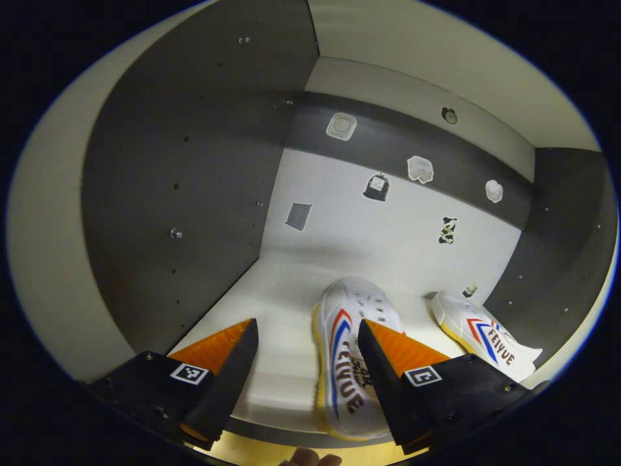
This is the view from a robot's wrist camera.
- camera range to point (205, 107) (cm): 9
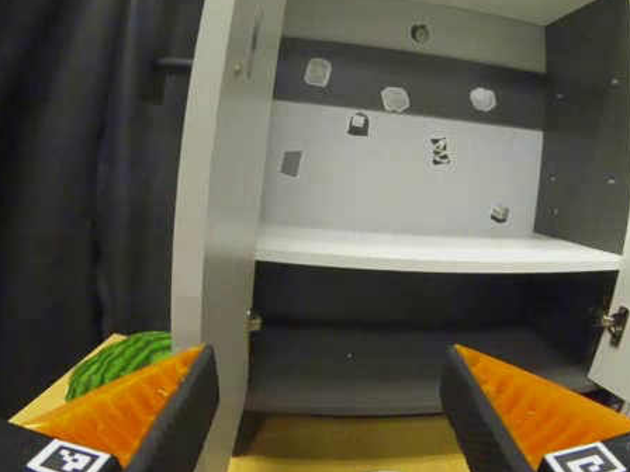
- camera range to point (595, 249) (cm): 54
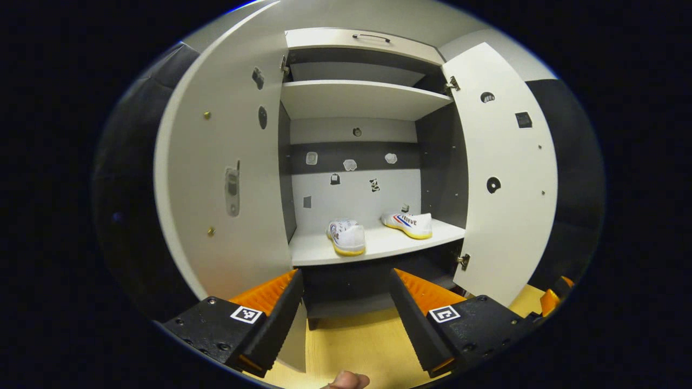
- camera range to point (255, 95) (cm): 17
